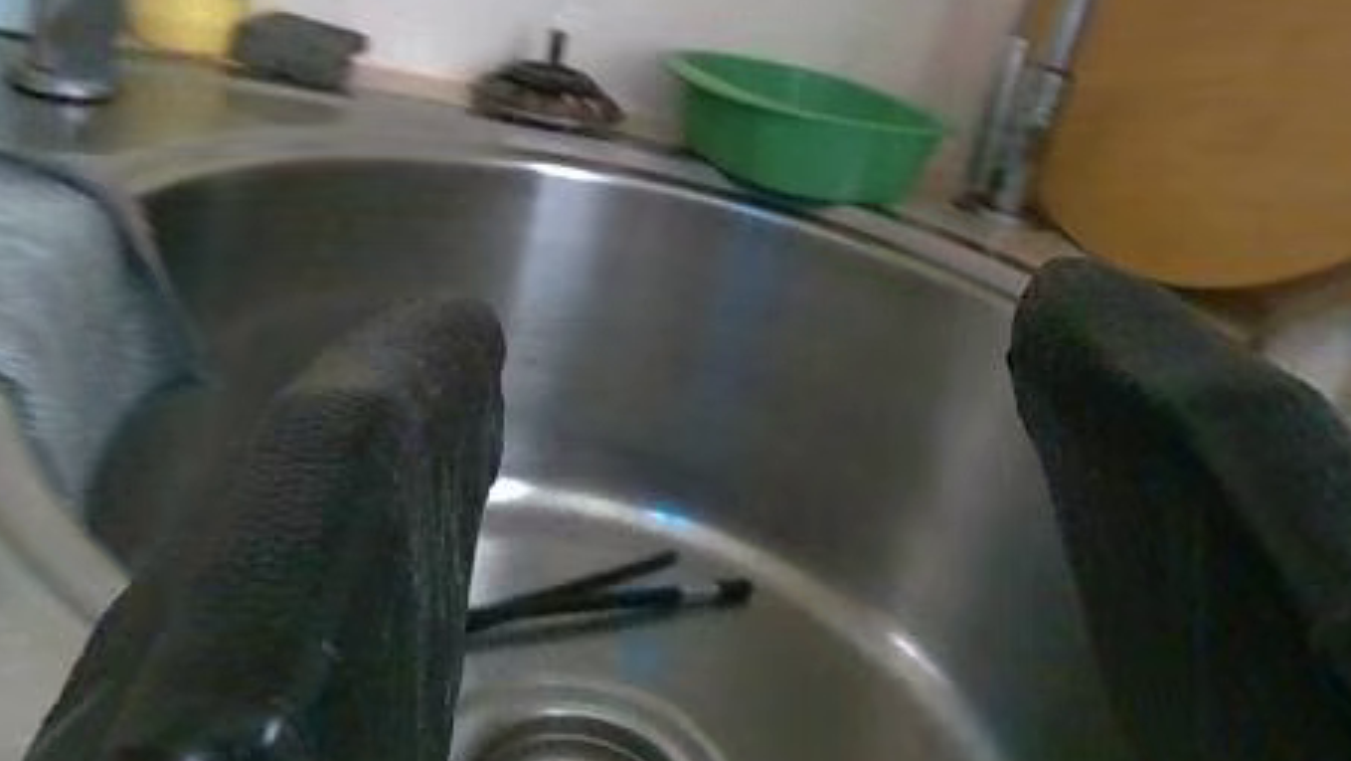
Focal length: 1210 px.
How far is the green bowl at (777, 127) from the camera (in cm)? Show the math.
Real size: about 11.4 cm
Edge pixels: (684, 104), (924, 164)
Apparent size = sqrt((924 - 684)^2 + (164 - 104)^2) = 247 px
Distance from the camera = focal length * real size / apparent size = 1210 * 11.4 / 247 = 55.8 cm
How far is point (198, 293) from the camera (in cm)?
39.9
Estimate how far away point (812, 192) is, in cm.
54.1
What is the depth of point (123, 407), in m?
0.333
